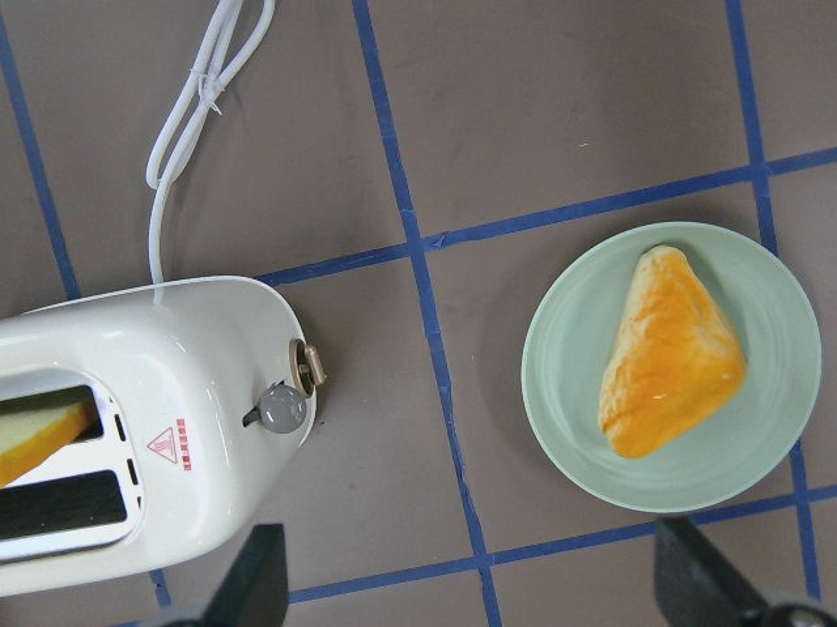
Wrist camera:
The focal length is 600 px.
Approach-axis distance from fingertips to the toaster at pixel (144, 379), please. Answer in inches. roughly 4.5 in
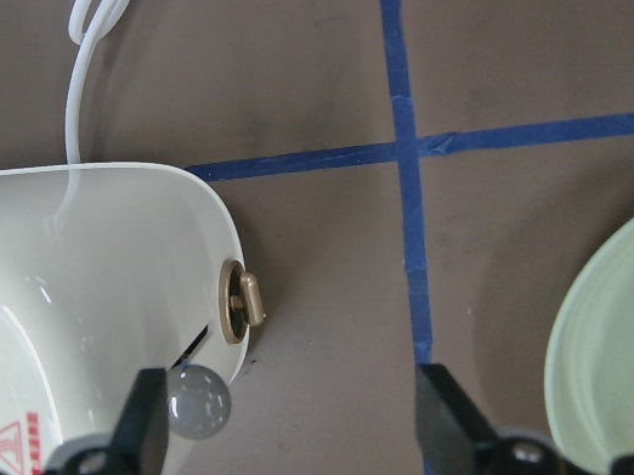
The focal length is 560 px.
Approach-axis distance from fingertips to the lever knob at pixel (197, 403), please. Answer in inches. roughly 0.5 in
